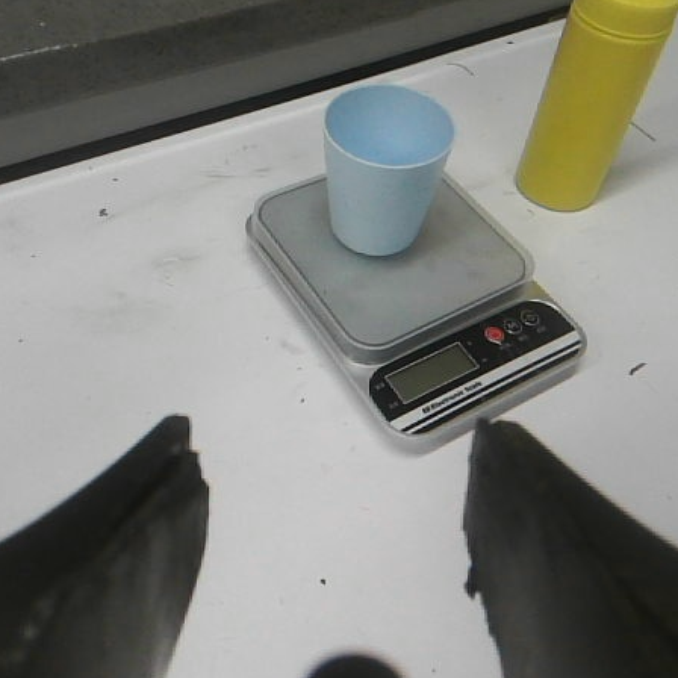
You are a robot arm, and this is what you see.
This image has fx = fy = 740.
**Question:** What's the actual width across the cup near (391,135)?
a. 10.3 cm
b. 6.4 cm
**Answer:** b

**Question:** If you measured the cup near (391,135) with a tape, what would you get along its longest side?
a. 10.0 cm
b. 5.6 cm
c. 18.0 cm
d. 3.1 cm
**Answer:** a

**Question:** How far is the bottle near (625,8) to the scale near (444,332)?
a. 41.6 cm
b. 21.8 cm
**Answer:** b

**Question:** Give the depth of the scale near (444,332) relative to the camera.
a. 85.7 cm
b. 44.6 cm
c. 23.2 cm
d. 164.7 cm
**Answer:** b

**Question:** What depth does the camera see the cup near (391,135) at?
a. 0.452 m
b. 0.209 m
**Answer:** a

